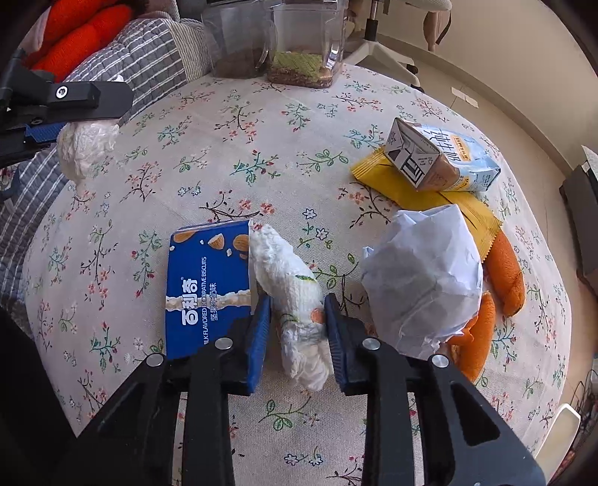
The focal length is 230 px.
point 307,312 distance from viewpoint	4 inches
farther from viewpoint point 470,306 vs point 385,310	point 385,310
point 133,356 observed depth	5 inches
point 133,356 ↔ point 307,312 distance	5 inches
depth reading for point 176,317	5 inches
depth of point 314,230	6 inches
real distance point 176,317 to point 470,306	6 inches
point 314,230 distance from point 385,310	3 inches
